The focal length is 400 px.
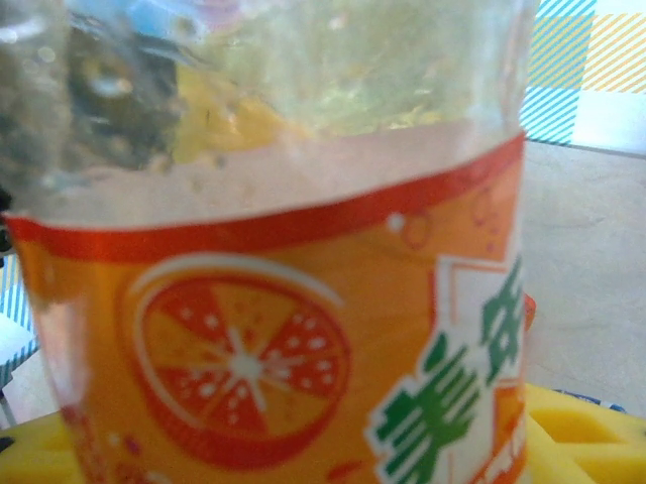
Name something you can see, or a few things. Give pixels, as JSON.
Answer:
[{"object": "orange-labelled bottle", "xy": [262, 353]}]

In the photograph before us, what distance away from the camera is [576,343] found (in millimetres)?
362

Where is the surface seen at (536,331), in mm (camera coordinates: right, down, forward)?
(211, 85, 380)

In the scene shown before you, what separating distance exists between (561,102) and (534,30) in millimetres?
99

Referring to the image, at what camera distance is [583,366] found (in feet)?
1.137

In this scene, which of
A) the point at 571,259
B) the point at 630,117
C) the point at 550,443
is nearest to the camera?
the point at 550,443

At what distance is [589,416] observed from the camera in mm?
66

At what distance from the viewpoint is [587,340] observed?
14.18 inches

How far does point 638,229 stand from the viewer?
422mm

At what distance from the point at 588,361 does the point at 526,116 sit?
1.170 ft

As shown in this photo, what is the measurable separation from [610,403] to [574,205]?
239mm

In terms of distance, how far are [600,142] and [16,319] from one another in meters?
0.859

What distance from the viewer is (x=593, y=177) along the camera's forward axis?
489mm

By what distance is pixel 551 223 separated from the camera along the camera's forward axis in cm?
46.1

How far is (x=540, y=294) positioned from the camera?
404 millimetres

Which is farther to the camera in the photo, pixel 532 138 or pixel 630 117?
pixel 532 138

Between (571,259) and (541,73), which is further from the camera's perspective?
(541,73)

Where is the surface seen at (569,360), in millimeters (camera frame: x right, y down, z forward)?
(226, 105, 353)
